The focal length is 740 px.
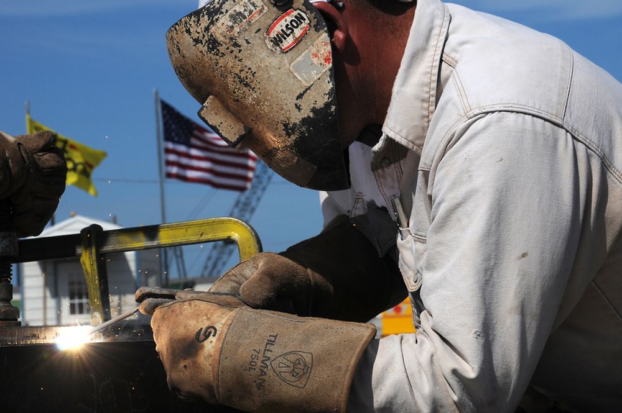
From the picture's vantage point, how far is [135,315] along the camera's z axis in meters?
2.40

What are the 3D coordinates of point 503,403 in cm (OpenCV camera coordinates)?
(38, 39, 145)

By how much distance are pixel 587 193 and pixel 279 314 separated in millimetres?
698

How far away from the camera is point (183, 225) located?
8.08 ft

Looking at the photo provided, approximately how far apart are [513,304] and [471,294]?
0.08 meters

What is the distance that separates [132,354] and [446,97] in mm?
933

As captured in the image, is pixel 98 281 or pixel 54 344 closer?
pixel 54 344

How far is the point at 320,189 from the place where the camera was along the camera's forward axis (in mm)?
2008

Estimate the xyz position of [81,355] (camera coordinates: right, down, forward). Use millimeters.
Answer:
(-541, 351, 1733)

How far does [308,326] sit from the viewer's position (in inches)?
61.5

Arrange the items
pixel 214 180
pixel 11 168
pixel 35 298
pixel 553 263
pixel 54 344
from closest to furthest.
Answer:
pixel 553 263
pixel 54 344
pixel 11 168
pixel 35 298
pixel 214 180

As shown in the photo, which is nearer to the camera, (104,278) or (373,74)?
(373,74)

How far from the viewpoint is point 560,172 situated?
1445 mm

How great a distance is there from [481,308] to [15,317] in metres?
1.60

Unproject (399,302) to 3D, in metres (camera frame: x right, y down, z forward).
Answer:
(0.32, 0.35, 2.64)

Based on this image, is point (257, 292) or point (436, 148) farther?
point (257, 292)

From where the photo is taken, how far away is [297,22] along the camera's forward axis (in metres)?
1.77

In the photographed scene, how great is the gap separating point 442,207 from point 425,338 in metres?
0.28

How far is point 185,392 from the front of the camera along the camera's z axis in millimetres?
1599

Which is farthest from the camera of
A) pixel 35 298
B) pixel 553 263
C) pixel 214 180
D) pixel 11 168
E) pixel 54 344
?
pixel 214 180

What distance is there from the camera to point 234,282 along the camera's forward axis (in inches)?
84.4

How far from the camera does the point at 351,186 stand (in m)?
2.47

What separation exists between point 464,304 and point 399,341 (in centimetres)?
21
